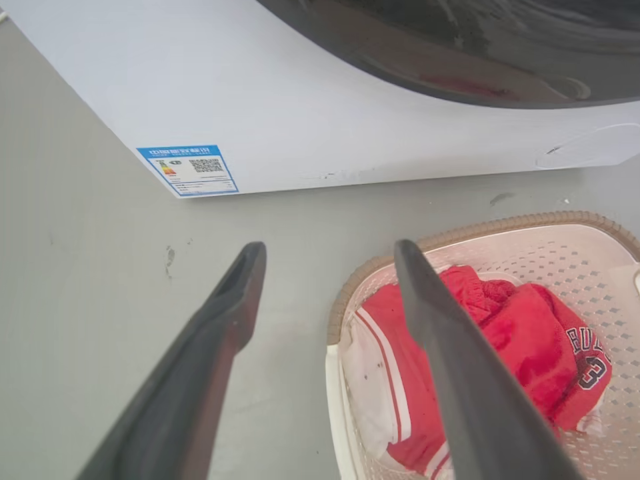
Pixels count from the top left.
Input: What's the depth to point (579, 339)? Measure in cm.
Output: 33.1 cm
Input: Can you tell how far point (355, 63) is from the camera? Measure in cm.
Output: 18.3 cm
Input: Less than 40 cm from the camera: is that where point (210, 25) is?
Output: yes
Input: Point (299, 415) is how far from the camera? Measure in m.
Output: 0.383 m
